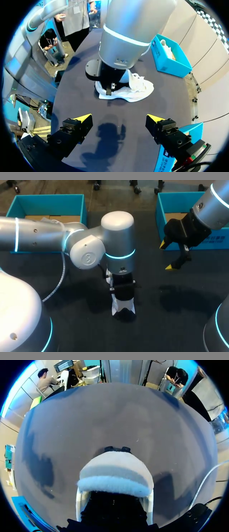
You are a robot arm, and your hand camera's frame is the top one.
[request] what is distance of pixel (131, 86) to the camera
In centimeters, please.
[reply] 28.8
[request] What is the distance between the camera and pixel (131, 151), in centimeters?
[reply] 27.2
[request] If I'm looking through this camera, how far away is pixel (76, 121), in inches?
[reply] 2.9
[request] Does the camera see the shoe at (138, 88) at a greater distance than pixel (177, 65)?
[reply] No
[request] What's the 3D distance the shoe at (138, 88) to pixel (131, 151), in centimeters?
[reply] 31.8
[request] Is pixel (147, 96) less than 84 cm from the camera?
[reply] Yes
